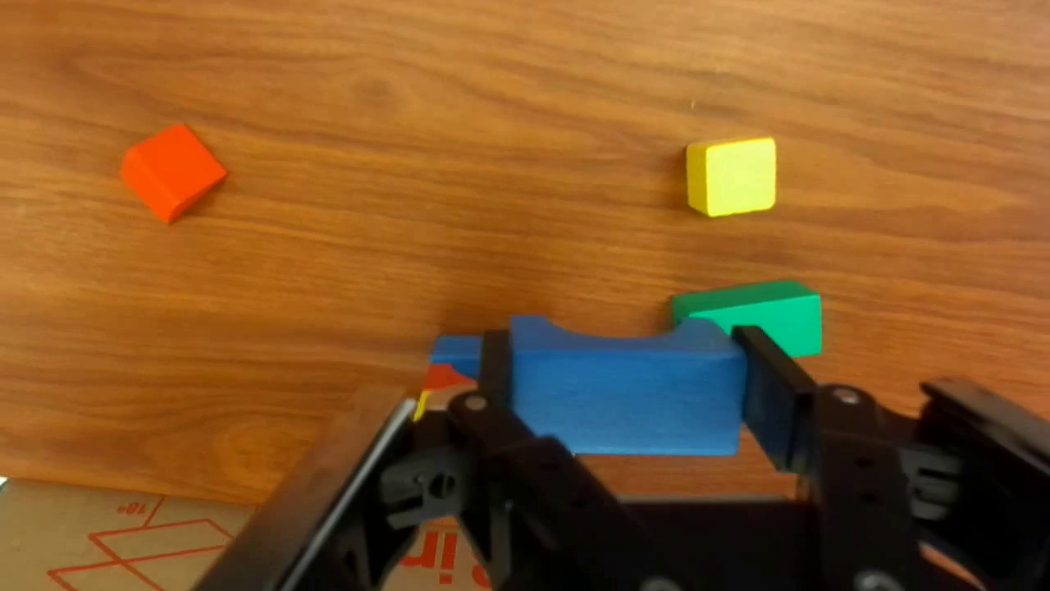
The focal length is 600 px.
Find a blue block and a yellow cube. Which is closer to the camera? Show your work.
Blue block: at (621, 395), depth ≈ 15.6 cm
Yellow cube: at (731, 169), depth ≈ 25.0 cm
Depths: 15.6 < 25.0
Answer: blue block
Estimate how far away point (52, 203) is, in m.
0.282
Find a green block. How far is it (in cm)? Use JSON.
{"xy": [778, 304], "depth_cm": 26.9}
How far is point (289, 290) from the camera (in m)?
0.295
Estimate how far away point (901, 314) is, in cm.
30.1
